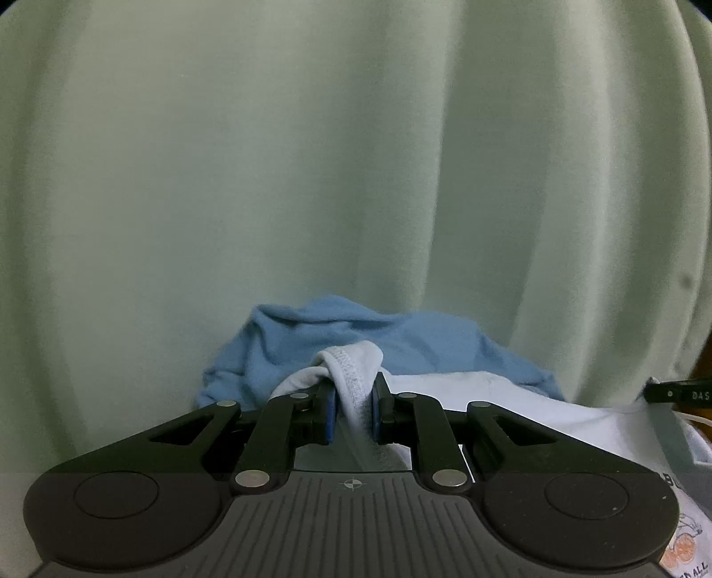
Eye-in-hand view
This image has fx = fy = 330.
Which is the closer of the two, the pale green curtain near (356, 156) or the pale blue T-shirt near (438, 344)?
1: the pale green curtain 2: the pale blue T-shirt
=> 2
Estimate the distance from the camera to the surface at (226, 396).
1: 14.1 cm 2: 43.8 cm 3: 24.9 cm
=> 3
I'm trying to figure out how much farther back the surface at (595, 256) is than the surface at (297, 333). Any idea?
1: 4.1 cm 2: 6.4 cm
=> 2
